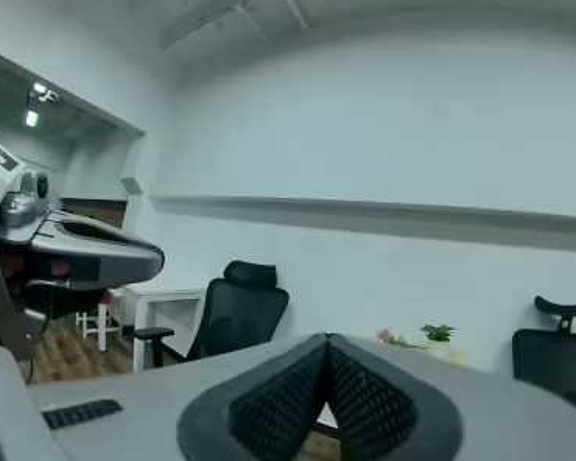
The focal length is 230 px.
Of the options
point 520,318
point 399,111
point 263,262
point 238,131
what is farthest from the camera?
point 238,131

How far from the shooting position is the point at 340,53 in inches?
56.67

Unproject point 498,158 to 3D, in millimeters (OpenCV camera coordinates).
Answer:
(1023, -361, 852)

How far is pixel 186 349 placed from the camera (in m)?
1.868

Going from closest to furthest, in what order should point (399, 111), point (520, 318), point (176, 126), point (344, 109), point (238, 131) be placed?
point (520, 318)
point (399, 111)
point (344, 109)
point (238, 131)
point (176, 126)

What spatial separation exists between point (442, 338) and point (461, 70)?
59.08 inches

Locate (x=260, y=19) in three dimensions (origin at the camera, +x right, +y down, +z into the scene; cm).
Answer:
(-32.1, -189.9, 173.1)

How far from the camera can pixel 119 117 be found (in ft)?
6.476

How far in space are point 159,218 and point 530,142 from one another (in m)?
2.965

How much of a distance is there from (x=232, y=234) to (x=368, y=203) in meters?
1.034

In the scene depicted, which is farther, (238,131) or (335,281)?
(238,131)

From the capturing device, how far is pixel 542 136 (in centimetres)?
73.4

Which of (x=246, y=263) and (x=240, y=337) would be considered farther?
(x=246, y=263)

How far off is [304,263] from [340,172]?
593 millimetres

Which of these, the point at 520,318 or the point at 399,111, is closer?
the point at 520,318

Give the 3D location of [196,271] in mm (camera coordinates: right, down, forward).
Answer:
(-747, 335, 1905)

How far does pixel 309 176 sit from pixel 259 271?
2.126ft

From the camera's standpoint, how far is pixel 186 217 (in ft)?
6.849

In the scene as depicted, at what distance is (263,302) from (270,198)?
25.22 inches

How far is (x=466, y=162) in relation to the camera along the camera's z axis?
935 millimetres

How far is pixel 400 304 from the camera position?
3.701ft

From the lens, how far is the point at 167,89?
2.335 meters

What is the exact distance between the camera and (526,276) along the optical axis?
0.817 metres
